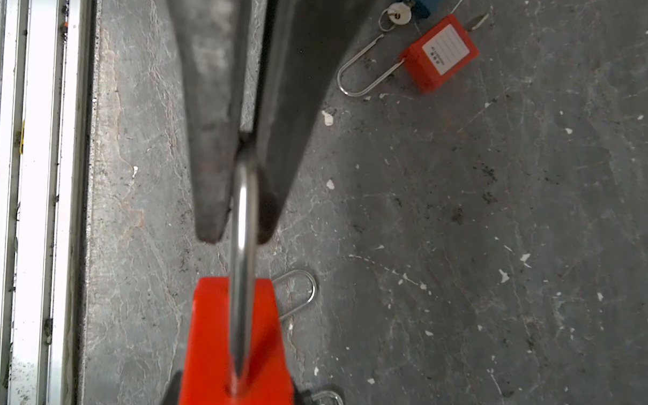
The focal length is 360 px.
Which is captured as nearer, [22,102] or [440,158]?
[22,102]

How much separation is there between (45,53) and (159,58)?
0.295ft

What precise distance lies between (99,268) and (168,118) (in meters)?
0.12

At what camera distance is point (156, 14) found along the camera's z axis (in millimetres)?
265

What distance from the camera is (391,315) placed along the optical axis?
0.33m

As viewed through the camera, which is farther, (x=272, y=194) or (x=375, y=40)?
(x=375, y=40)

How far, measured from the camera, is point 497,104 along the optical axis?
0.36 meters

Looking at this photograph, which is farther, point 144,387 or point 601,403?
point 601,403

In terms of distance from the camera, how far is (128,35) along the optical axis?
10.16 inches

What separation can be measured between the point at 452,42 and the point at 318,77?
1.000ft

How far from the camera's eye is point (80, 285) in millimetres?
257

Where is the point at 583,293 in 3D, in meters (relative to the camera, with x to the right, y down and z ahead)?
(0.216, 0.072, 0.388)

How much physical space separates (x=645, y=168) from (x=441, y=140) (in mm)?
190

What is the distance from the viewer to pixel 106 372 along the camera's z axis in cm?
25.9

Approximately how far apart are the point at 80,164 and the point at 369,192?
9.41 inches

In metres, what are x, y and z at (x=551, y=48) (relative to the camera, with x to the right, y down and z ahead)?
(0.191, -0.129, 0.374)

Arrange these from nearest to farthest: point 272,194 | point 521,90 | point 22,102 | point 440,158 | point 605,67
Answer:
point 272,194 < point 22,102 < point 440,158 < point 521,90 < point 605,67

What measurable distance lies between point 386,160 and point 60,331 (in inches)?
11.62

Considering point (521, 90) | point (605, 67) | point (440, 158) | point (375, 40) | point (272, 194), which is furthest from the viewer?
point (605, 67)

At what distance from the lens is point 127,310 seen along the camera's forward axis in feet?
0.86

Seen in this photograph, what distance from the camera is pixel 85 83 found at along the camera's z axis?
24.8cm

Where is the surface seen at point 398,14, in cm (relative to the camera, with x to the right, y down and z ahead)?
(5.9, -14.9, 32.2)

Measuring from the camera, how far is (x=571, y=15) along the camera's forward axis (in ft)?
1.24
